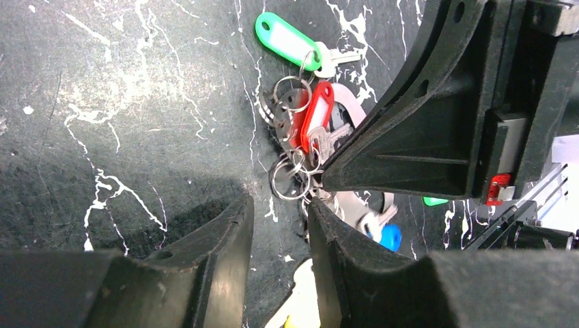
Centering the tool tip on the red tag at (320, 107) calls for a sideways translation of 2.5 cm right.
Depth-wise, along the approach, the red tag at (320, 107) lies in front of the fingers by 6.1 cm.
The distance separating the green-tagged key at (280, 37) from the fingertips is 9.7 cm.
